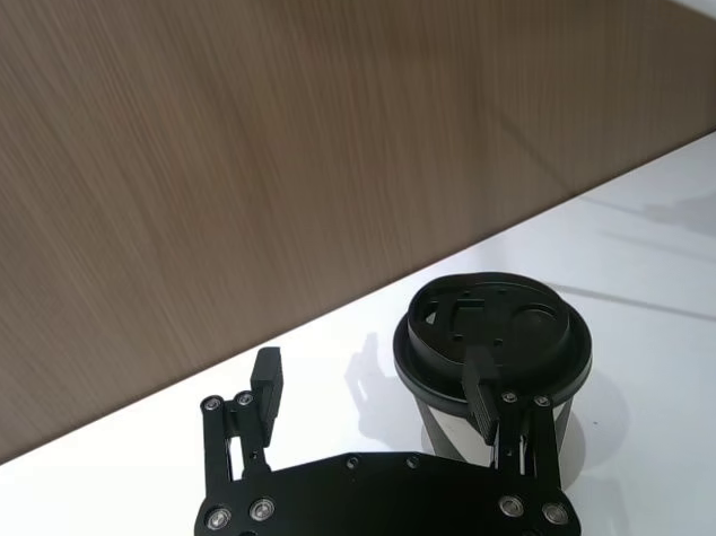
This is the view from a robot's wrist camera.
Which one is more distant from the lens: point (378, 492) or point (401, 62)?
A: point (401, 62)
B: point (378, 492)
A
What's the range from the camera to point (96, 135)?
A: 27.6 cm
B: 15.2 cm
A
Depth of point (557, 58) from the viewer?
A: 43.7 cm
B: 84.7 cm
A
Looking at this photo, what's the depth of point (155, 137)?
A: 57.5 cm
B: 29.2 cm
B
I'm checking: point (583, 126) further than 21 cm from the camera?
A: Yes
B: No
A
distance camera point (586, 208)
A: 82.8 cm
B: 48.4 cm
B
If you measured straight from point (586, 208) to point (378, 492) with a ruler, what would you get?
A: 95.9 cm
B: 198.9 cm
C: 46.3 cm
D: 22.3 cm
C
